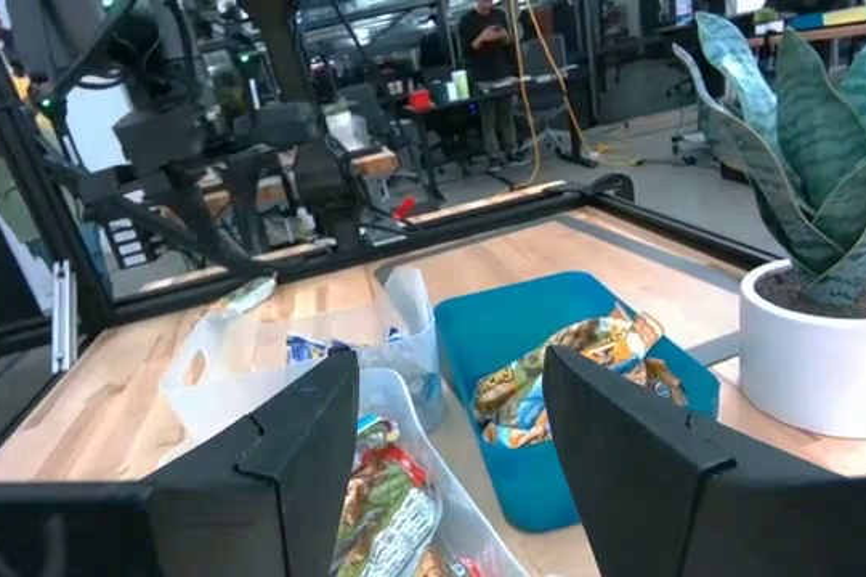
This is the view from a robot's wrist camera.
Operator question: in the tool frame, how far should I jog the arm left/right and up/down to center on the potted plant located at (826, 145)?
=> right 203 millimeters and up 31 millimeters
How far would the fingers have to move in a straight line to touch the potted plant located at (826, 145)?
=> approximately 273 millimeters
